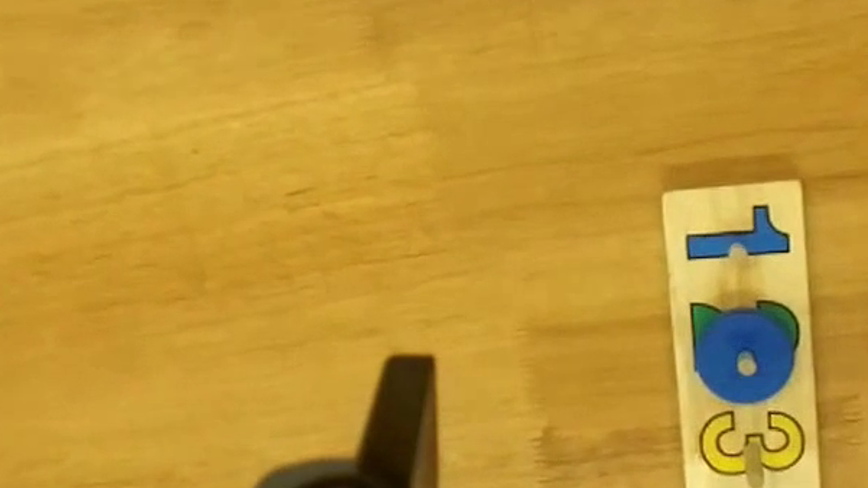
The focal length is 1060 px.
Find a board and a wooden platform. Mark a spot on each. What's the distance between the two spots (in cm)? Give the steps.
Board: pixel (730, 224), depth ≈ 41.8 cm
Wooden platform: pixel (94, 147), depth ≈ 45.6 cm
Offset in the image plane ≈ 26.9 cm
Depth offset = 45.6 - 41.8 = 3.8 cm
Distance = sqrt(offset in the image plane^2 + depth offset^2) = sqrt(26.9^2 + 3.8^2) = 27.2 cm
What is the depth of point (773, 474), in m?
0.433
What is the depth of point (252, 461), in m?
0.474
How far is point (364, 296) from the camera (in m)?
0.451
